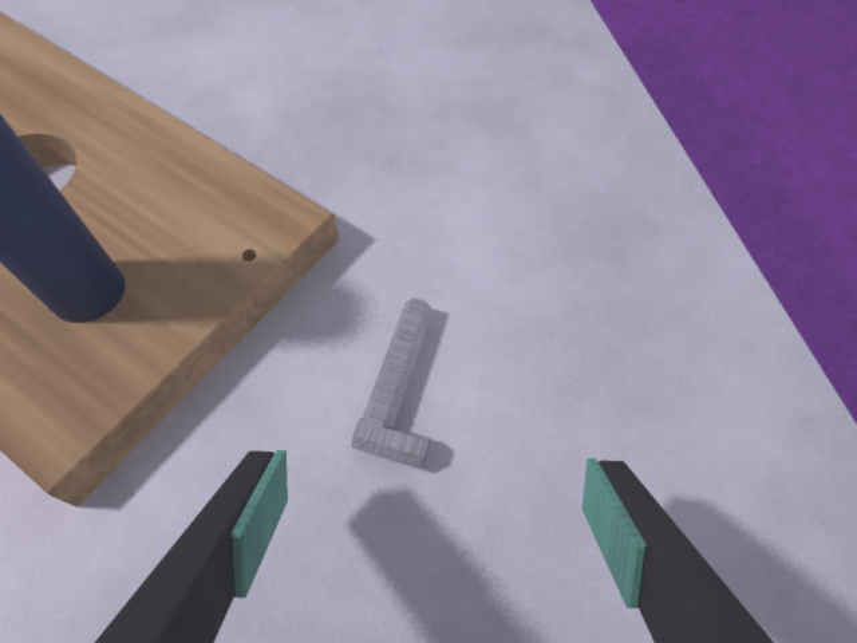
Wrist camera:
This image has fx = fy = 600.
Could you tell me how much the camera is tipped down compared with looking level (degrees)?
61
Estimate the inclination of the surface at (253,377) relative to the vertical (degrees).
90
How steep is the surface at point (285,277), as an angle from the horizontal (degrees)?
90
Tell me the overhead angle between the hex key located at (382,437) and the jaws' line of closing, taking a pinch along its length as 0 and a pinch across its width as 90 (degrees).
75
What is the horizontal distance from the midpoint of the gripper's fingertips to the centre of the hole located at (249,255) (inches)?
3.4
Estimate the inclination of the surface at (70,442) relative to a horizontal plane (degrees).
0
